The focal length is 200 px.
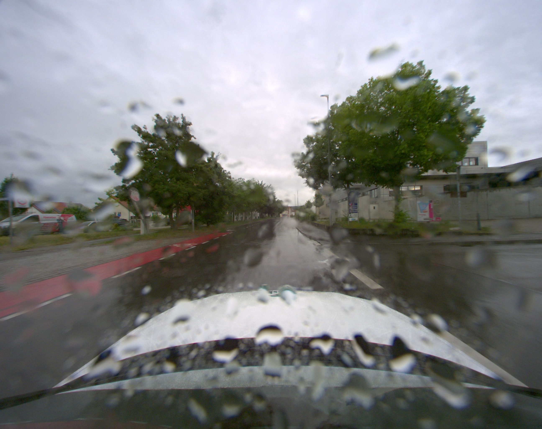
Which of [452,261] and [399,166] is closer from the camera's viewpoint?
[452,261]

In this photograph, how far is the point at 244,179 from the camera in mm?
31060

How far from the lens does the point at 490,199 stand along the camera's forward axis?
15.2 metres

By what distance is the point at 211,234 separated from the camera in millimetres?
16313

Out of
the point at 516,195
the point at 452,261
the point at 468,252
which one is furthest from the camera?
the point at 516,195

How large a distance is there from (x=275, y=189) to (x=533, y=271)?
204 ft

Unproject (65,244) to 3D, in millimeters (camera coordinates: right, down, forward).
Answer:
(-12185, 1791, 11814)

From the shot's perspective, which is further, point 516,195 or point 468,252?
point 516,195

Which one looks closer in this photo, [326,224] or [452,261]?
[452,261]

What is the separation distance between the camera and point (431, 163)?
1378 cm

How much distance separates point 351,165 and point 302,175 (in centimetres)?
432

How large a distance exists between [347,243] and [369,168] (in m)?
6.30

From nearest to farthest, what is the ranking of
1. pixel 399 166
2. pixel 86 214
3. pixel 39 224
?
pixel 399 166, pixel 39 224, pixel 86 214

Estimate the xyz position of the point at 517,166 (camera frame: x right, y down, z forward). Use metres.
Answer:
(40.87, -7.85, 34.21)

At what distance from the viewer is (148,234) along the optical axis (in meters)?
14.3

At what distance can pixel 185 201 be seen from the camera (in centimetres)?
1492

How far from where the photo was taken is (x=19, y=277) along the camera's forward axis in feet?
16.9

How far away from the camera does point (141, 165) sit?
13.3 meters

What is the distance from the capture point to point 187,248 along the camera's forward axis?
922 cm

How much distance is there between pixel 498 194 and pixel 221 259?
66.2 feet

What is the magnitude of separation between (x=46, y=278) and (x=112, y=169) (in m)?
11.9

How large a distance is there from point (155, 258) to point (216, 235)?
8.10 m

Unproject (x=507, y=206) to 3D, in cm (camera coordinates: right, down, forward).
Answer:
(1683, -50, 1464)
